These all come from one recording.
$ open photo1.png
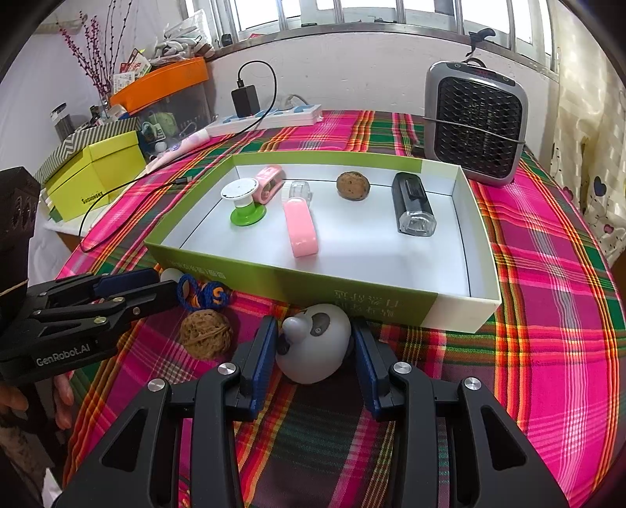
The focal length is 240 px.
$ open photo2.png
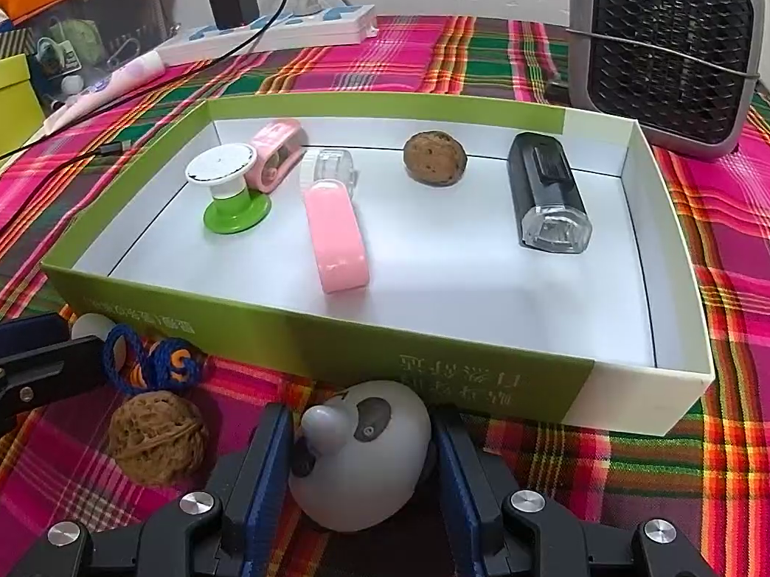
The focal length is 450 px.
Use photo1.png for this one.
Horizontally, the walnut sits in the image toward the left.
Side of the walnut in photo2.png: left.
